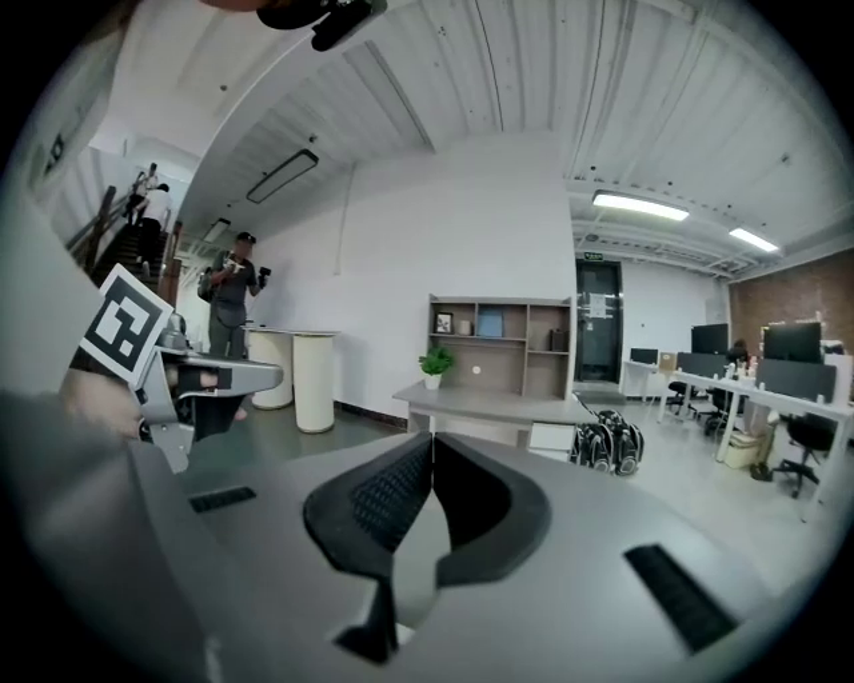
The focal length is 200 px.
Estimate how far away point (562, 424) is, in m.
0.776
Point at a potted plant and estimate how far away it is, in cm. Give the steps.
Location: (437, 362)
Edge pixels: (424, 379), (444, 348)
Apparent span = sqrt((444 - 424)**2 + (379 - 348)**2) = 37 px
Actual span ~ 23.0 cm
Distance from the camera = focal length * actual span / apparent span = 200 * 23.0 / 37 = 124.3 cm
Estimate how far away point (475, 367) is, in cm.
132.1
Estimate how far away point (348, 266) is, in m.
1.713
